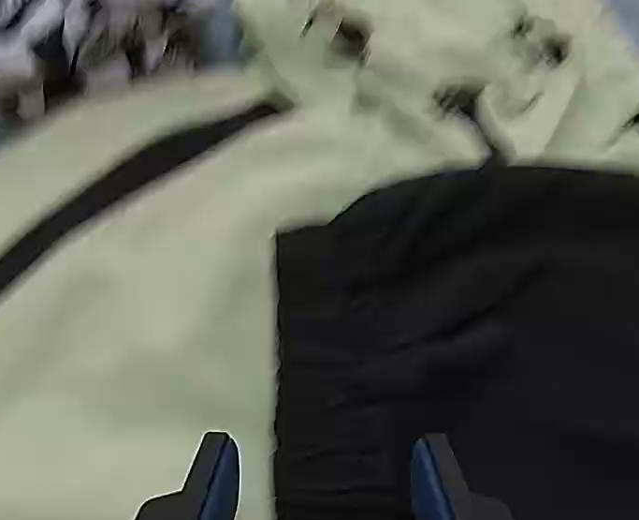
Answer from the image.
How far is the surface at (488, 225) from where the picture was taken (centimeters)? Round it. 21 cm
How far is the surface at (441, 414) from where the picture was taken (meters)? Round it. 0.17 m
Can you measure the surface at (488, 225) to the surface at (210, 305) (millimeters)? 107 mm
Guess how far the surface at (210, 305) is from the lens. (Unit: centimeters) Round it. 20 cm
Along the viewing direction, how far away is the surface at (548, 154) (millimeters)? 264 mm
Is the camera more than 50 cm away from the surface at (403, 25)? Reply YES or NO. NO
